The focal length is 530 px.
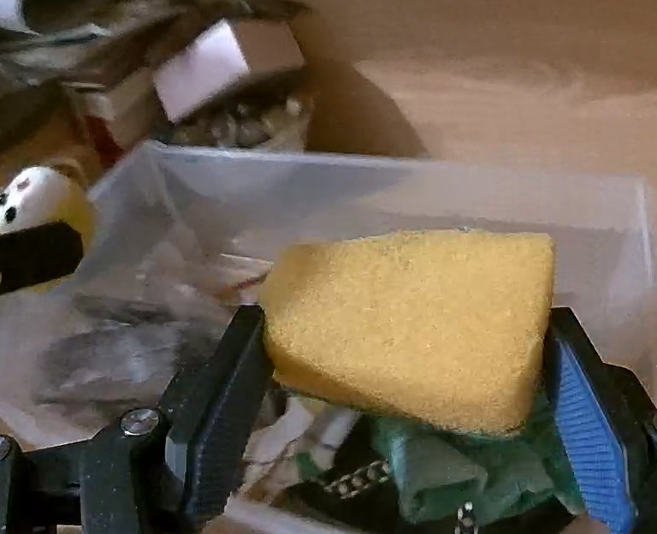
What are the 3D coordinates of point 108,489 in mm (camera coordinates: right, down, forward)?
(-33, 33, 68)

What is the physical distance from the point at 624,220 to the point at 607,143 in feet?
0.423

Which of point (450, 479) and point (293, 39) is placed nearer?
point (450, 479)

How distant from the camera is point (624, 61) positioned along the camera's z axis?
0.822 ft

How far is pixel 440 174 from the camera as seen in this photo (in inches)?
8.29

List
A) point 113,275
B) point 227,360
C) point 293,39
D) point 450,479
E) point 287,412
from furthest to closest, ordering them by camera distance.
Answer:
point 293,39, point 113,275, point 287,412, point 450,479, point 227,360

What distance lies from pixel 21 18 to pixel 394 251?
264mm

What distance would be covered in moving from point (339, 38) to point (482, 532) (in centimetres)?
29.0

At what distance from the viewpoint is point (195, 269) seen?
11.88 inches

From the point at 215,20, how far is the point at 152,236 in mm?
128

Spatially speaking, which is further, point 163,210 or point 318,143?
point 318,143

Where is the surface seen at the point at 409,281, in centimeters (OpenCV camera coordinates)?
(1.7, 0.3, 11.1)

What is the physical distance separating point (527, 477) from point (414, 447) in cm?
3.1

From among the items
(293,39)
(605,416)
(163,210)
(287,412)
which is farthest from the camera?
(293,39)

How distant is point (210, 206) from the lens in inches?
11.05

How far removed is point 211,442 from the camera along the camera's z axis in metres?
0.082

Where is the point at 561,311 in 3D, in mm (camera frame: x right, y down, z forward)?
(49, 11, 105)

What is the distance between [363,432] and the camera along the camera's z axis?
5.87 inches

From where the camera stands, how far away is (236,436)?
9.3 cm

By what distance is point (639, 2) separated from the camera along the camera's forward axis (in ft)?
0.731

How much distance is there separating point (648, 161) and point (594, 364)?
0.264 meters

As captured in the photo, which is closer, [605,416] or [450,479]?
[605,416]

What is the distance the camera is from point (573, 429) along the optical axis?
0.087m
